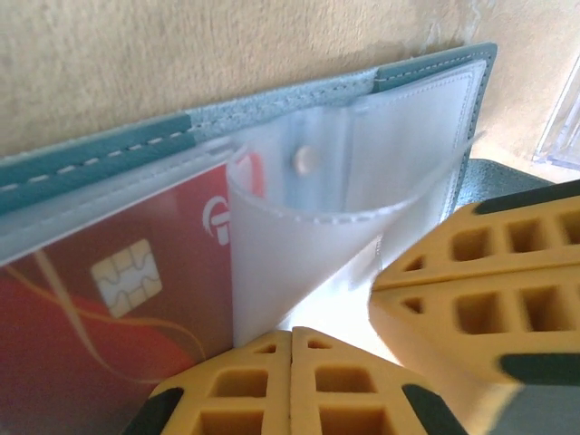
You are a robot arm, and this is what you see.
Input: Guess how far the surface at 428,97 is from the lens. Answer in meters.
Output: About 0.095 m
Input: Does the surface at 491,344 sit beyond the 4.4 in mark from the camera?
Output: No
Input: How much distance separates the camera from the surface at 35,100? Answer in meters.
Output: About 0.042 m
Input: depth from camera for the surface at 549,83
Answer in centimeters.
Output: About 18.0 cm
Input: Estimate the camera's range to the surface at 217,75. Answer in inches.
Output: About 2.2 in
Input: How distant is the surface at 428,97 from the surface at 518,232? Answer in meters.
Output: About 0.042 m
